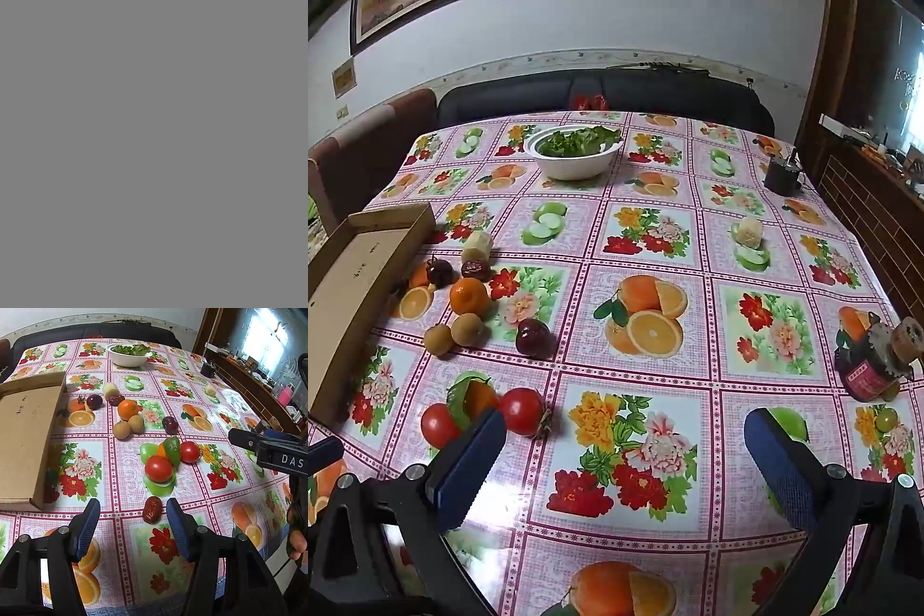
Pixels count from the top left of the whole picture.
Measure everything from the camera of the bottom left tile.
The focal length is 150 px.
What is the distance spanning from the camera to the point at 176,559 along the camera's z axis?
5.19 inches

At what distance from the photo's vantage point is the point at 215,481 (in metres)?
0.217

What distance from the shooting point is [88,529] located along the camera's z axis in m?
0.079

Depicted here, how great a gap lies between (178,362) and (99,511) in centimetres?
63.9

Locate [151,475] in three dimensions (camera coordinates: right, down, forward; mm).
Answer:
(-3, 16, 175)

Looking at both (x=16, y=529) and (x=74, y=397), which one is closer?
(x=16, y=529)

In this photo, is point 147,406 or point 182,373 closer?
point 147,406

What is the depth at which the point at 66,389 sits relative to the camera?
25.7cm

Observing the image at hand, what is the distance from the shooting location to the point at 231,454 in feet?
0.882

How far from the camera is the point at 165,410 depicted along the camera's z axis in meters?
0.290

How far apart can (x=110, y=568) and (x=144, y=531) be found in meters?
0.055

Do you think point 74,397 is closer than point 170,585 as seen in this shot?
No

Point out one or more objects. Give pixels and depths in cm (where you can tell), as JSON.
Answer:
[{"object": "green pepper", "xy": [172, 450], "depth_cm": 18.1}, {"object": "empty cardboard tray", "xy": [5, 440]}, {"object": "red date", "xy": [152, 513], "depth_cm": 14.8}]

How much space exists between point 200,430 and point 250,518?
191 millimetres

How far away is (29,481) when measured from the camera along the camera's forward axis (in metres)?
0.132

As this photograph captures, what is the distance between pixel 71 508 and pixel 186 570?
146mm

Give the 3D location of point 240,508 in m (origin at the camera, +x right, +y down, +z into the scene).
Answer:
(0.143, 0.073, 0.198)

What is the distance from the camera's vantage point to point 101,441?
0.667 feet
